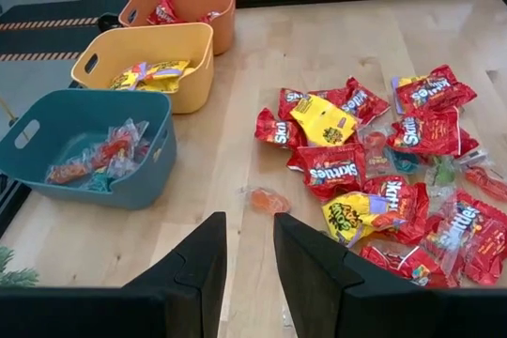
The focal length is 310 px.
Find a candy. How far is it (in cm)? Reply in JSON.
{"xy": [332, 165], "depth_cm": 35.2}
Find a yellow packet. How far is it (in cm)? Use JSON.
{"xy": [329, 123], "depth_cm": 38.4}
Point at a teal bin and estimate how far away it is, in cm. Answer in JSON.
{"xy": [76, 113], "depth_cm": 44.0}
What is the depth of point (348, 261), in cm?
6.8
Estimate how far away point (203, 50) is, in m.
0.502
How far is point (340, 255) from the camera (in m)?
0.071
